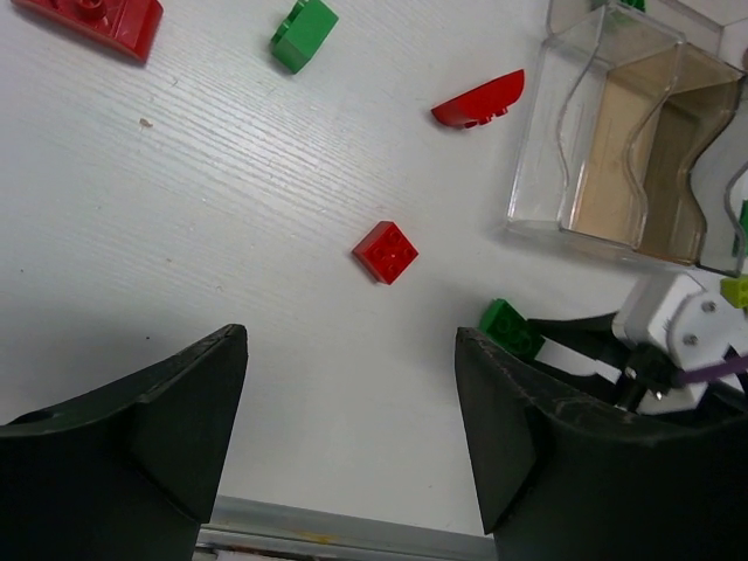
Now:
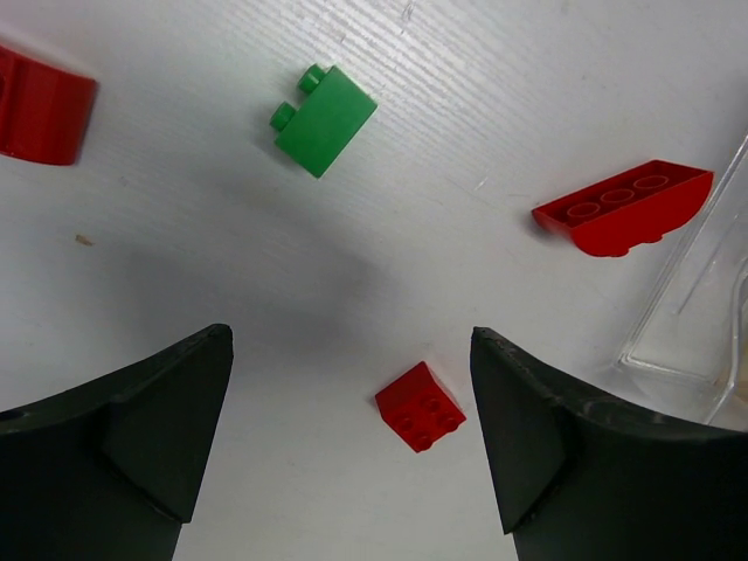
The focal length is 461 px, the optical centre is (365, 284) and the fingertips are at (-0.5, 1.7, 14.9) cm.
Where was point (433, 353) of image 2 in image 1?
[386, 215]
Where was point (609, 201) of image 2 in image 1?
[472, 93]
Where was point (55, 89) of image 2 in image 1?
[147, 6]
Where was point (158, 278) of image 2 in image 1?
[195, 154]
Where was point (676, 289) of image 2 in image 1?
[528, 163]
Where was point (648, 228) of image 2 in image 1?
[496, 104]
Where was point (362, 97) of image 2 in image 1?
[330, 13]
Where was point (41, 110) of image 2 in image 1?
[138, 19]
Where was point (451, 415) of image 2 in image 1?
[410, 251]
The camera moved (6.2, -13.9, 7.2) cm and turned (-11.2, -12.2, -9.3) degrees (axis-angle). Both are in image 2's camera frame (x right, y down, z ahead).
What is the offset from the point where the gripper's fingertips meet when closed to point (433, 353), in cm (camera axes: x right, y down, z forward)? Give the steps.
Same point in image 1: (386, 215)
Lens distortion: small
Corrected for the turn = (386, 215) rotated by (11.2, 12.2, 9.3) degrees = (510, 128)
Shift in y = 128 − 353 = -225 px
Pixels from centre = 128 − 284 = -156 px
Depth = (focal length × move down − pixels from centre × move ahead) ÷ shift = (461 × (-13.9) − (-156) × 7.2) ÷ (-225) = (-6407.9 − (-1123.2)) ÷ (-225) = -5284.7 ÷ (-225) = 23.5 cm
Right of the camera = (x − centre x) × depth ÷ focal length = (433 − 365) × 23.5 ÷ 461 = 3.5 cm
Down from the camera = (y − centre y) × depth ÷ focal length = (353 − 284) × 23.5 ÷ 461 = 3.5 cm
Offset = (right, down, depth) − fingertips = (3.5, 3.5, 23.5) − (-0.5, 1.7, 14.9) = (4.0, 1.8, 8.6) cm
Would closing now pinch that exact spot? no
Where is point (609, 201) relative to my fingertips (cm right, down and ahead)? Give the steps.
Same point in image 1: (472, 93)
Lens distortion: small
Corrected for the turn = (472, 93) rotated by (11.2, 12.2, 9.3) degrees = (647, -14)
Shift in y = -14 − 201 = -215 px
Pixels from centre = -14 − 284 = -298 px
Depth = (focal length × move down − pixels from centre × move ahead) ÷ shift = (461 × (-13.9) − (-298) × 7.2) ÷ (-215) = (-6407.9 − (-2145.6)) ÷ (-215) = -4262.3 ÷ (-215) = 19.8 cm
Right of the camera = (x − centre x) × depth ÷ focal length = (609 − 365) × 19.8 ÷ 461 = 10.5 cm
Down from the camera = (y − centre y) × depth ÷ focal length = (201 − 284) × 19.8 ÷ 461 = -3.6 cm
Offset = (right, down, depth) − fingertips = (10.5, -3.6, 19.8) − (-0.5, 1.7, 14.9) = (11.0, -5.3, 4.9) cm
Would closing now pinch that exact spot? no
